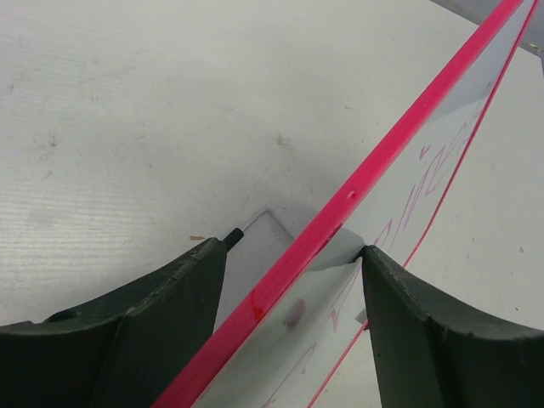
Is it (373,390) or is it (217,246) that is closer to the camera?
(217,246)

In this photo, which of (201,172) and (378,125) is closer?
(201,172)

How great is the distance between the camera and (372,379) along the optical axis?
0.376 m

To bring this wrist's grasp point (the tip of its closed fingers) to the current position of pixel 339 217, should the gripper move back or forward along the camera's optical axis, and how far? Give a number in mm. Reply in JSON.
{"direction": "back", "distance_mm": 54}

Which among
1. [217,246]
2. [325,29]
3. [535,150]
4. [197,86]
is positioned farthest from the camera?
[535,150]

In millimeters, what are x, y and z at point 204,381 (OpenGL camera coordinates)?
(-15, -39, -82)

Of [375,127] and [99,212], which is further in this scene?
[375,127]

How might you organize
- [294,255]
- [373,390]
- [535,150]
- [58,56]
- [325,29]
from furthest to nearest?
1. [535,150]
2. [325,29]
3. [373,390]
4. [58,56]
5. [294,255]

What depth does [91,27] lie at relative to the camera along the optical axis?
1.000ft

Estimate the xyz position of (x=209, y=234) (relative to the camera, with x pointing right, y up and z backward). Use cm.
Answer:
(-5.2, -2.6, -32.0)

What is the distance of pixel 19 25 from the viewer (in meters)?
0.282

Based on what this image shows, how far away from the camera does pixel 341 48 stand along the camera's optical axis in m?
0.432

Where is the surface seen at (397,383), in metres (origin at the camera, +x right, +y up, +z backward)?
(0.030, -0.042, -0.084)

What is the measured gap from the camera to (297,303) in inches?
4.58

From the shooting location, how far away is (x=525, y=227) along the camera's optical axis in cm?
57.3

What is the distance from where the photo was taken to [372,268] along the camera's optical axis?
0.116 m

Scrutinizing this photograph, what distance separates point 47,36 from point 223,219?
19.1 centimetres

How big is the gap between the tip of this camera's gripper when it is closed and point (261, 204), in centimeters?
20.1

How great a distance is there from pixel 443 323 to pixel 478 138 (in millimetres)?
571

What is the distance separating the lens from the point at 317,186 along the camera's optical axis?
38.3 centimetres

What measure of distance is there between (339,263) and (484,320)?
0.203 ft

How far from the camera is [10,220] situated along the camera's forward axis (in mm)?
259

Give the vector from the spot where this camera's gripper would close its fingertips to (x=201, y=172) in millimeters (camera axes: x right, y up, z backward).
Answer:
(-69, 46, -177)

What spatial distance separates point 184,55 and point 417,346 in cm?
33.1

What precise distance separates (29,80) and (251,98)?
176 millimetres

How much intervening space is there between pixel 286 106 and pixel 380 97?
144 mm

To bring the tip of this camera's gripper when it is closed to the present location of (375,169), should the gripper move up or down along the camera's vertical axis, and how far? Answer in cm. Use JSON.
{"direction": "up", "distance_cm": 2.8}
